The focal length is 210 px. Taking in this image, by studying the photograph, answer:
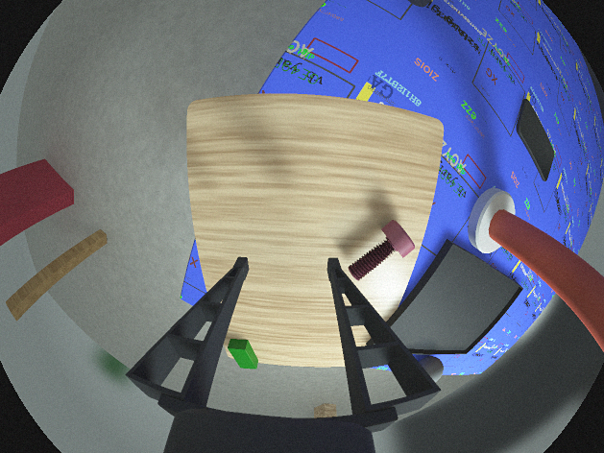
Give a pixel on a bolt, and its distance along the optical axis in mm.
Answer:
(383, 250), 193 mm

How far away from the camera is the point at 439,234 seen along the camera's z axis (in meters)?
0.213

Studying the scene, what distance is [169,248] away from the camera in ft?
3.672

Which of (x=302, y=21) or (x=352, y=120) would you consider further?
(x=302, y=21)

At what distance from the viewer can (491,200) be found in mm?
173

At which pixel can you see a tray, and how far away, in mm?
[452, 304], 257 mm

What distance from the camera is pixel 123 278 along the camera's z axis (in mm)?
1266

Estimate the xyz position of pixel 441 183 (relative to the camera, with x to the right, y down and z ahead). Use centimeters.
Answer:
(15.5, -4.8, 18.9)

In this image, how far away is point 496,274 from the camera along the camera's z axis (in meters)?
0.236

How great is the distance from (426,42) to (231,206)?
0.283 metres

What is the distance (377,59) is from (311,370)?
211.7 centimetres

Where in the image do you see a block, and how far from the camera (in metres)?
[243, 353], 0.276 metres

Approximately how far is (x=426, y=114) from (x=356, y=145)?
0.285 ft

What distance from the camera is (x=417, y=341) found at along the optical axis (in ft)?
0.953

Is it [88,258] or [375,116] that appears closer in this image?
[375,116]

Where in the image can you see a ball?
[432,367]

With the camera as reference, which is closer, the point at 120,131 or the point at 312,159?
the point at 312,159

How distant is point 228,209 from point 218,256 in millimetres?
62

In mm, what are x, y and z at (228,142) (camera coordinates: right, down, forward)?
(-72, -82, 180)

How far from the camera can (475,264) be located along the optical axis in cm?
22.6

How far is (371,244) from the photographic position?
21.9cm
